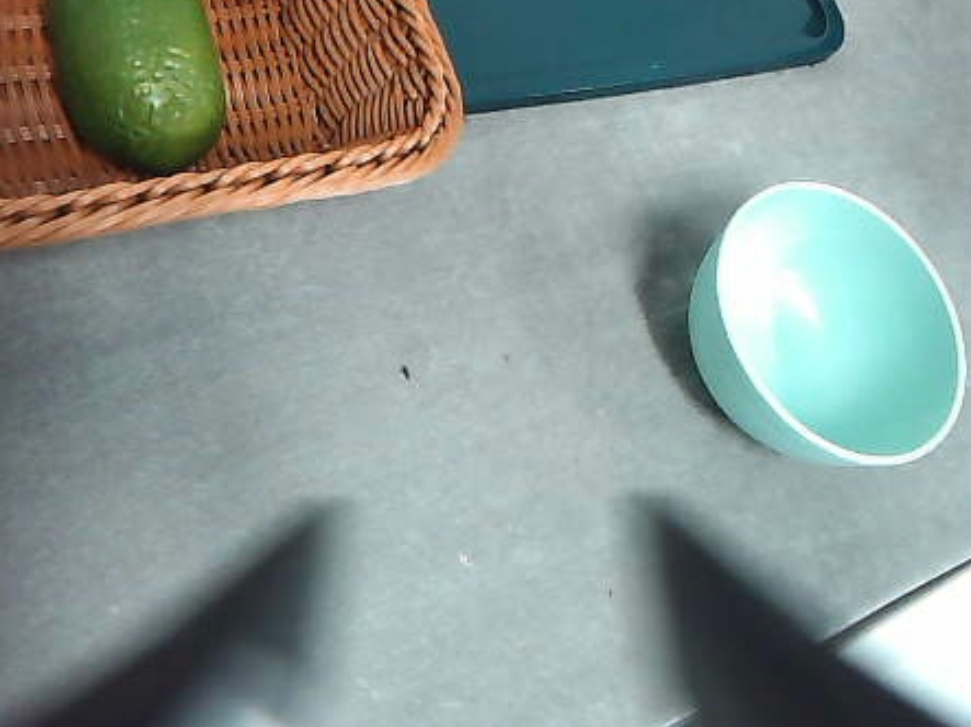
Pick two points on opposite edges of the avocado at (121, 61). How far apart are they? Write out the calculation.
Physical span ≈ 5.4 cm
Endpoints: (53, 83), (210, 33)
Span in pixels = √((210 - 53)² + (83 - 33)²) = 165 px
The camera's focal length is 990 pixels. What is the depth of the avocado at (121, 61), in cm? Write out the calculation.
Depth = focal length · physical span / span in pixels = 990 · 5.4 / 165 = 32.4 cm
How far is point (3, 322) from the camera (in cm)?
32.9
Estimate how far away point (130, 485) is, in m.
0.326
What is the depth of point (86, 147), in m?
0.351
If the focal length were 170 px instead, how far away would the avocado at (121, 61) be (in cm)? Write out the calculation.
Depth = focal length · physical span / span in pixels = 170 · 5.4 / 165 = 5.6 cm
